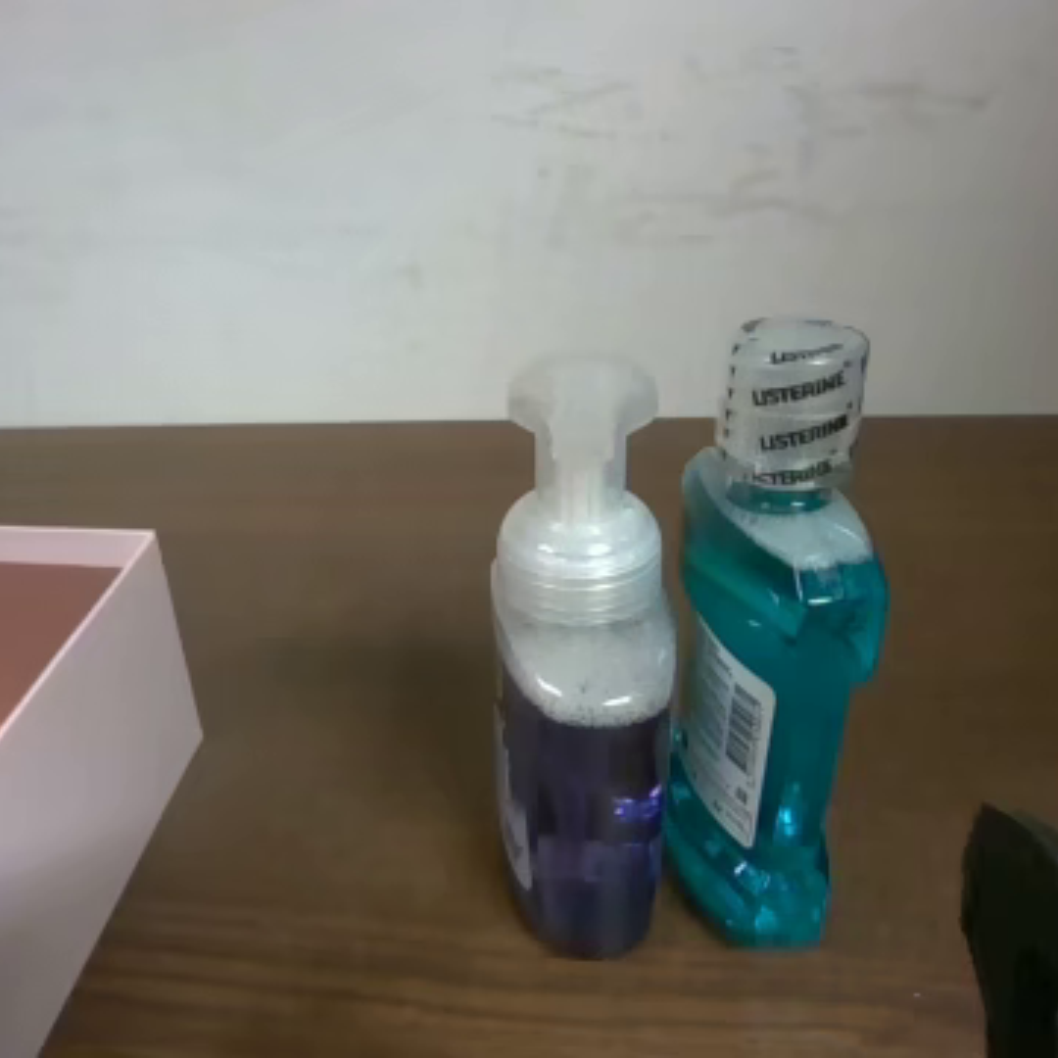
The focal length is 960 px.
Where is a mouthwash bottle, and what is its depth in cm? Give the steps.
Position in the image: (786, 586)
Edge pixels: (697, 629), (879, 637)
Size in the image = √((879 − 697)² + (637 − 629)²) = 182 px
Physical size ≈ 4.2 cm
Distance from the camera = focal length × physical size ÷ size in the image = 960 × 4.2 ÷ 182 = 22.2 cm
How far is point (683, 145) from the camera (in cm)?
53.5
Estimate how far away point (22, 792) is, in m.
0.24
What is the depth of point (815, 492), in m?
0.22
